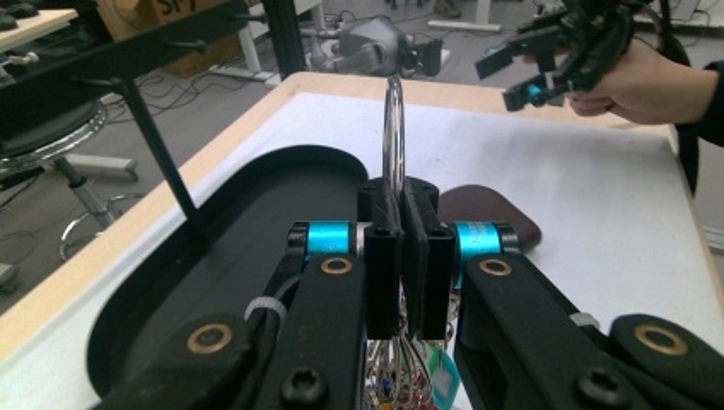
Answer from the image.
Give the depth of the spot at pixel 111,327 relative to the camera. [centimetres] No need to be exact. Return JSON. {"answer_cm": 29}
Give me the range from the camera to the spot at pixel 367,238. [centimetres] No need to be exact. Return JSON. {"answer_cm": 8}
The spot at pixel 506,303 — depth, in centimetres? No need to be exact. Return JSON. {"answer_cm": 6}
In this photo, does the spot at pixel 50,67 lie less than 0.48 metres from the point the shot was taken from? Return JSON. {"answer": true}
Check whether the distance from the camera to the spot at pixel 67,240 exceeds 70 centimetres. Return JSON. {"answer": true}
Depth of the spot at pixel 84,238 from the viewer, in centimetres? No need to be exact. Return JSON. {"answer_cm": 126}
